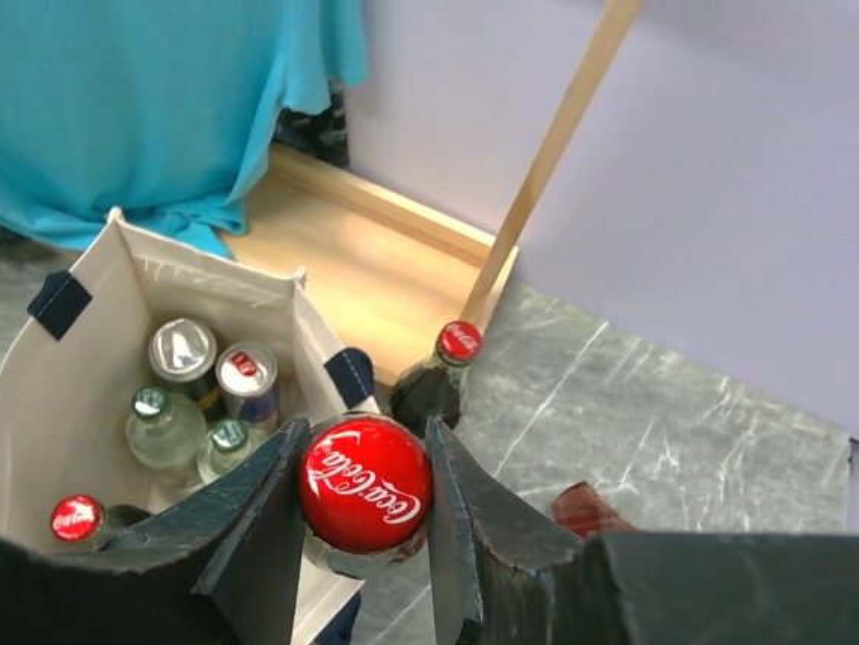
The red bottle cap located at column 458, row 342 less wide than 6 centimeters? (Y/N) Y.
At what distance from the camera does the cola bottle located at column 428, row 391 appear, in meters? I'd estimate 0.438 meters.
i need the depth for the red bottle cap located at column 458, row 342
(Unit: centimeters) I'd estimate 37.6 centimeters.
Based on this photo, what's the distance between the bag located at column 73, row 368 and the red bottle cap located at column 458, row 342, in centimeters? Just about 26.6 centimeters.
